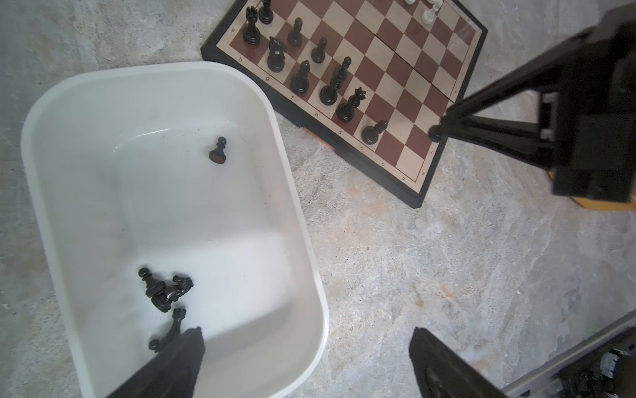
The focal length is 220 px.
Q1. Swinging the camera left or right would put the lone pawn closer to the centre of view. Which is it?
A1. left

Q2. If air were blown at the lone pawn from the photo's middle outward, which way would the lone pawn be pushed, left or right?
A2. left

